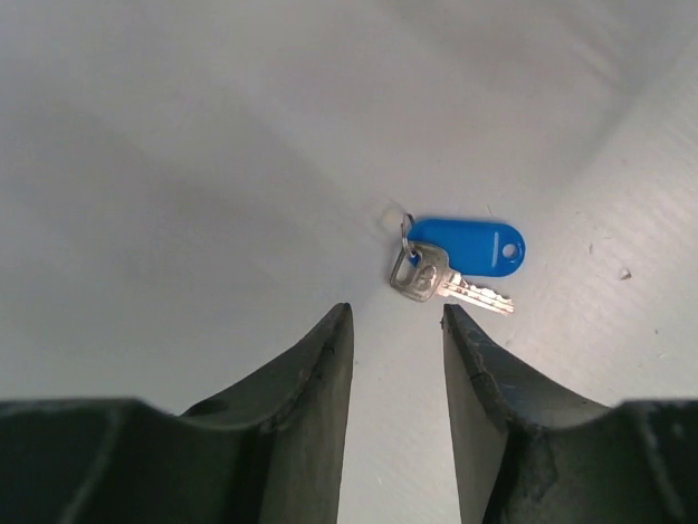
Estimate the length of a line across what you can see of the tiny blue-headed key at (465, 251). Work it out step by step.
True span ≈ 2.2 cm
Opposite edges: (464, 274), (468, 220)
Apparent span = √((468 - 464)² + (274 - 220)²) = 54 px
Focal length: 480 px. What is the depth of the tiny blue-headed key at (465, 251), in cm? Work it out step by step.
Distance = focal length × true span / apparent span = 480 × 2.2 / 54 = 19.6 cm
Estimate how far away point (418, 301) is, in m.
0.201
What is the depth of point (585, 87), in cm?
19.1
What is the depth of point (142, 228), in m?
0.198
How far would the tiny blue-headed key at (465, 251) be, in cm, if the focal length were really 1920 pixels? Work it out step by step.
Distance = focal length × true span / apparent span = 1920 × 2.2 / 54 = 78.2 cm
